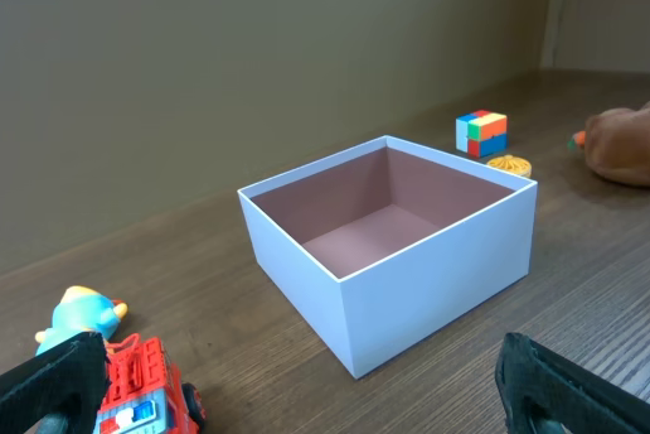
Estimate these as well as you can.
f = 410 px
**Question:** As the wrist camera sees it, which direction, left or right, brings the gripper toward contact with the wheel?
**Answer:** left

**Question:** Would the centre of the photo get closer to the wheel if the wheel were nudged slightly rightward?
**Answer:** yes

